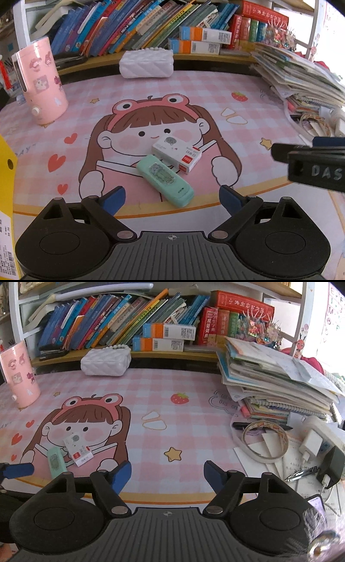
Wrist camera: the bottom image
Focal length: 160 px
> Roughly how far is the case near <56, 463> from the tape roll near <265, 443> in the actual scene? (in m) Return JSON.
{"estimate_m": 0.331}
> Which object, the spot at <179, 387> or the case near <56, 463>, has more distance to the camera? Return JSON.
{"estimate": "spot at <179, 387>"}
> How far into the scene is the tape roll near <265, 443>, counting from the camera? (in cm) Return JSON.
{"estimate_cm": 24.2}
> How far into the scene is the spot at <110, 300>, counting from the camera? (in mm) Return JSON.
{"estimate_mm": 352}
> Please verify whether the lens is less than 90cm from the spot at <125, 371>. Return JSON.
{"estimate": true}
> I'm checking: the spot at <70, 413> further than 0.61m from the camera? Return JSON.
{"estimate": false}
